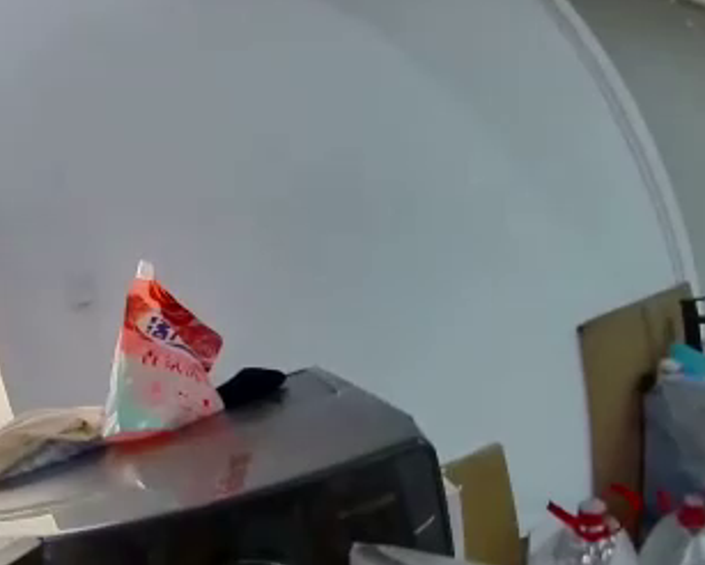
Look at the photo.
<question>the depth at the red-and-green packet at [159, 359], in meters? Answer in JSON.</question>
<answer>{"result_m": 0.365}</answer>
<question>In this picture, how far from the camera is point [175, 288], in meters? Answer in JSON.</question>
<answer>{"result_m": 0.842}</answer>
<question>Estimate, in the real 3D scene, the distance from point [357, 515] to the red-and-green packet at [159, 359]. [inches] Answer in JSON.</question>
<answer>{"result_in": 12.8}</answer>
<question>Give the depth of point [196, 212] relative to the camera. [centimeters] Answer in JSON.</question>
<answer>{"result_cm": 88.7}</answer>
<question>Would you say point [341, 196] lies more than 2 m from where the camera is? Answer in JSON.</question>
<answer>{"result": false}</answer>
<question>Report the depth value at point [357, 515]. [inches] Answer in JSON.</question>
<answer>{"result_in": 5.6}</answer>
